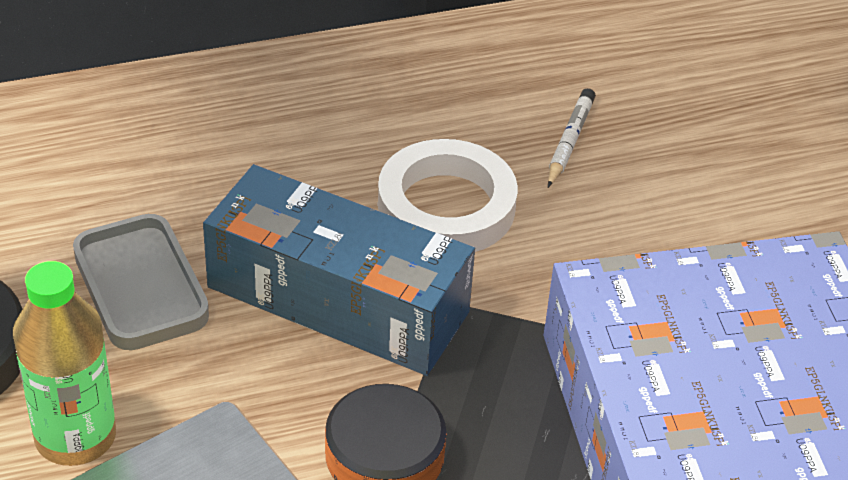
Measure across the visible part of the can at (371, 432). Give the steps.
Physical span ~ 8.4 cm
Edges: (325, 432), (445, 432)
Span in the image = 445 - 325 = 120 px
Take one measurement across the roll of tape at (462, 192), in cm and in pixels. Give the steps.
Physical span ~ 11.7 cm
Edges: (388, 161), (514, 214)
Span in the image = sqrt((514 - 388)**2 + (214 - 161)**2) = 137 px
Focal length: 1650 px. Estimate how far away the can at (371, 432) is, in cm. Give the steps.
Depth = focal length * physical span / span in the image = 1650 * 8.4 / 120 = 115.5 cm
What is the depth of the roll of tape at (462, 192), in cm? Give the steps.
Depth = focal length * physical span / span in the image = 1650 * 11.7 / 137 = 140.9 cm
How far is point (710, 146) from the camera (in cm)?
143.8
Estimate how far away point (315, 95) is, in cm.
146.4
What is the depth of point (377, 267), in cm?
121.5
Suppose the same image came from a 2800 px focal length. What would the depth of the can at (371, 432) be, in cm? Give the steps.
Depth = focal length * physical span / span in the image = 2800 * 8.4 / 120 = 196.0 cm
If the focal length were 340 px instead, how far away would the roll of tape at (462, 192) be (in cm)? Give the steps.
Depth = focal length * physical span / span in the image = 340 * 11.7 / 137 = 29.0 cm
